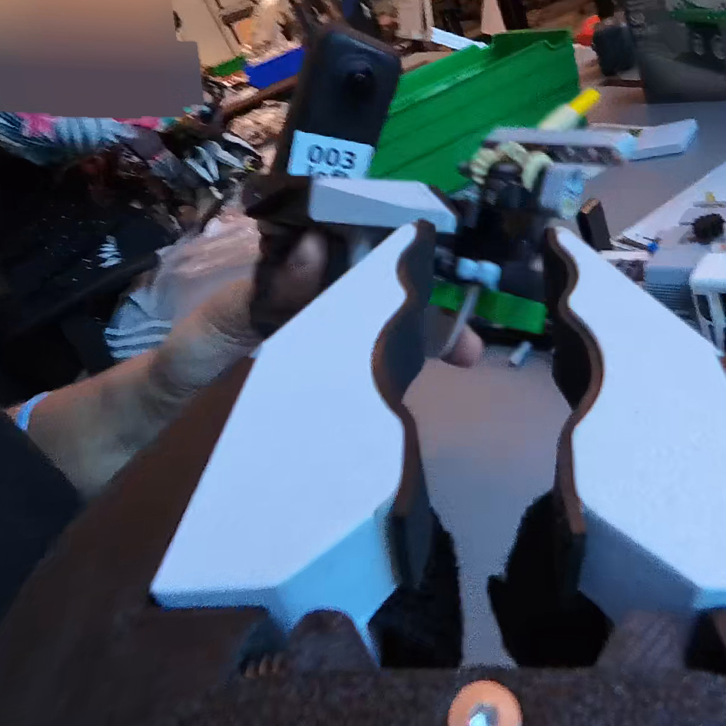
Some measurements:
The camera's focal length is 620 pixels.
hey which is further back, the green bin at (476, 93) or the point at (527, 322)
The green bin at (476, 93) lies farther out.

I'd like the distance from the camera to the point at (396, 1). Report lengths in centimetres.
I'd say 135.7 cm.

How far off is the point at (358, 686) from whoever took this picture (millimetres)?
Somewhere near 56 mm.

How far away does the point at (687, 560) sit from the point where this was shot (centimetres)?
The point at (687, 560) sits about 6.2 cm away.

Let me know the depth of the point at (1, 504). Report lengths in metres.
Its depth is about 0.295 m.

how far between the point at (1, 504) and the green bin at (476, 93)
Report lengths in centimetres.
They're about 49.9 cm apart.

